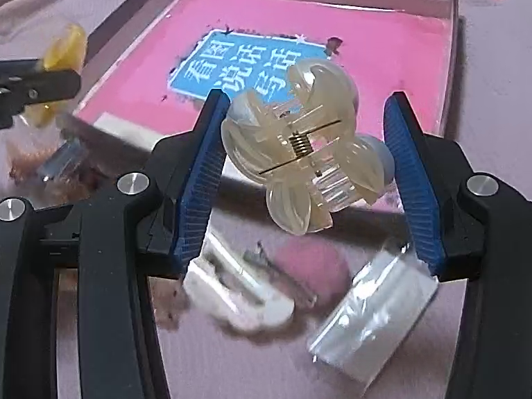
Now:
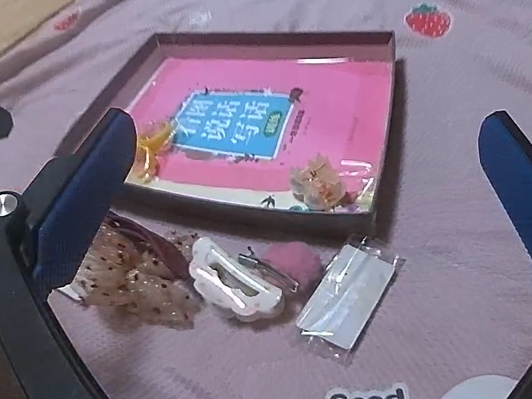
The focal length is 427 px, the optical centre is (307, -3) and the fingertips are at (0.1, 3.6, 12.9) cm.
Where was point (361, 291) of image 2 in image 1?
[393, 311]
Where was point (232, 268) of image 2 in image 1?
[234, 266]
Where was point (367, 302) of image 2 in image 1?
[398, 327]
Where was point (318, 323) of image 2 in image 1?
[335, 347]
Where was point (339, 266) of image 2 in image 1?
[370, 279]
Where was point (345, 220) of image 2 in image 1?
[383, 218]
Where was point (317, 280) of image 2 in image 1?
[340, 294]
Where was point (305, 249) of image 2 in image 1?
[330, 253]
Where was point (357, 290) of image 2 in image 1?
[388, 310]
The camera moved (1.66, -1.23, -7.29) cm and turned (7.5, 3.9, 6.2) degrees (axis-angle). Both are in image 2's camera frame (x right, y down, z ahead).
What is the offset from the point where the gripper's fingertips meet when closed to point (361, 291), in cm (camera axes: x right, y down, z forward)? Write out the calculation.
In image 1: (393, 311)
Lens distortion: large, but it has little effect on this depth
With the camera's turn undone = (393, 311) rotated by (-7.5, -3.9, -6.2) degrees = (411, 390)
Parallax in y = 390 − 291 = 99 px
Pixels from centre = 390 − (-3) = 393 px
Depth = (focal length × move down − pixels from centre × move ahead) ÷ parallax = (427 × (-1.23) − 393 × (-7.29)) ÷ 99 = (-525.21 − (-2864.97)) ÷ 99 = 2339.76 ÷ 99 = 23.6 cm
Right of the camera ≈ 3.6 cm
Down from the camera ≈ 19.8 cm
Offset = (right, down, depth) − fingertips = (3.6, 19.8, 23.6) − (0.1, 3.6, 12.9) = (3.5, 16.2, 10.7) cm
Is that point where the fingertips would close? no
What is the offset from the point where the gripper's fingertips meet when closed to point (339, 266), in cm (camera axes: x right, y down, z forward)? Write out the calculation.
In image 1: (370, 279)
Lens distortion: large, but it has little effect on this depth
With the camera's turn undone = (370, 279) rotated by (-7.5, -3.9, -6.2) degrees = (381, 355)
Parallax in y = 355 − 266 = 89 px
Pixels from centre = 355 − (-3) = 358 px
Depth = (focal length × move down − pixels from centre × move ahead) ÷ parallax = (427 × (-1.23) − 358 × (-7.29)) ÷ 89 = (-525.21 − (-2609.82)) ÷ 89 = 2084.61 ÷ 89 = 23.4 cm
Right of the camera ≈ 2.1 cm
Down from the camera ≈ 17.3 cm
Offset = (right, down, depth) − fingertips = (2.1, 17.3, 23.4) − (0.1, 3.6, 12.9) = (2.0, 13.7, 10.5) cm
Is that point where the fingertips would close? no
